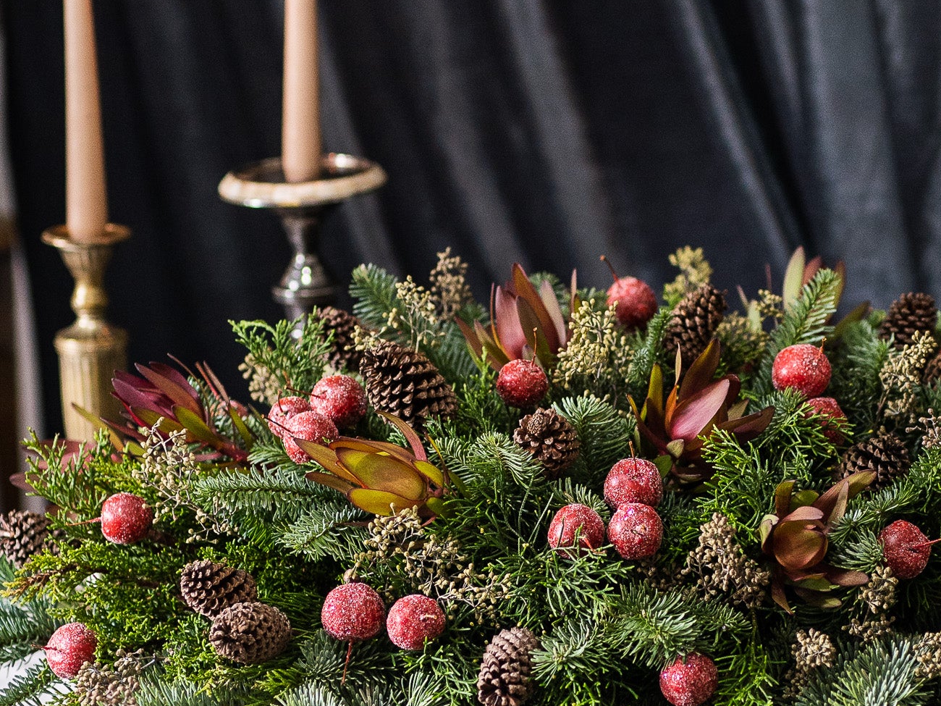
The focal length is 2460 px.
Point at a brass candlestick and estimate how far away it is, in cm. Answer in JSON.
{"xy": [87, 332], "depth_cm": 137.7}
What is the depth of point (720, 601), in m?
1.013
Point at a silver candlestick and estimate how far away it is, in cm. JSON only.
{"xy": [302, 217], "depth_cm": 138.8}
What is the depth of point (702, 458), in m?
1.057
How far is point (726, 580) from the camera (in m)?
0.999
